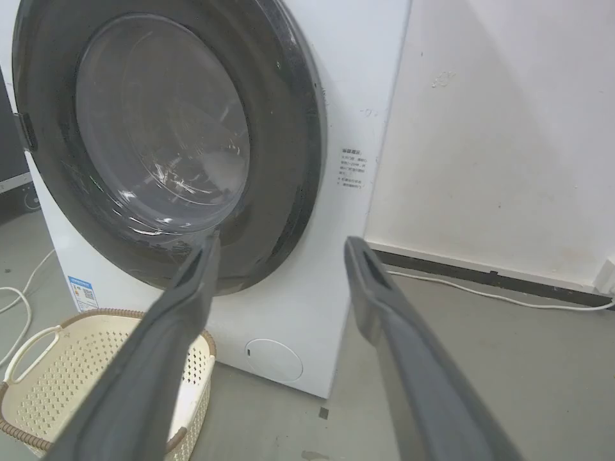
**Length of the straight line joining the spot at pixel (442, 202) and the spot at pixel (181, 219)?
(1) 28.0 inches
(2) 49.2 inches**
(1)

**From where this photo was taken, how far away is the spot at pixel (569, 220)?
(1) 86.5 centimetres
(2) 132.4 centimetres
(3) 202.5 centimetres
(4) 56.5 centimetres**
(1)

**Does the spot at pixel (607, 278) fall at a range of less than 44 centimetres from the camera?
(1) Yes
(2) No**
(2)

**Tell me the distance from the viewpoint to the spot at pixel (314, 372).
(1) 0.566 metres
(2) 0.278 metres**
(1)

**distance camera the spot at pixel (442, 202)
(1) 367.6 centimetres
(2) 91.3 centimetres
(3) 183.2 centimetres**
(2)

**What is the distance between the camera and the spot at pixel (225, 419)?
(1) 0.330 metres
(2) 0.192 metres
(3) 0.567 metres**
(3)

